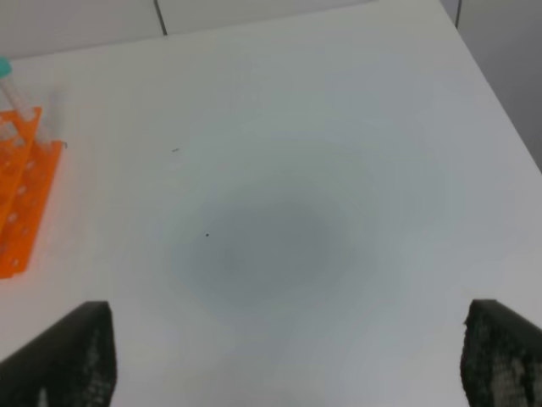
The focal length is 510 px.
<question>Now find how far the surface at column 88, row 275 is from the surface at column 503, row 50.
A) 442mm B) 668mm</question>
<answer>B)</answer>
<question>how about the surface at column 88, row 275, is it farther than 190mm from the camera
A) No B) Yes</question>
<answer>B)</answer>
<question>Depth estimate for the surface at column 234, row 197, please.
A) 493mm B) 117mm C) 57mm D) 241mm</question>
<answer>A)</answer>
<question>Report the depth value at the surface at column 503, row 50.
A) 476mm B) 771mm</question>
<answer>B)</answer>
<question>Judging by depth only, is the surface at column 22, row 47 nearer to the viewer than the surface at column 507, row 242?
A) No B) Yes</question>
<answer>A)</answer>
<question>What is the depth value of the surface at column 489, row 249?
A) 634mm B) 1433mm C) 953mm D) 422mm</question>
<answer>D)</answer>
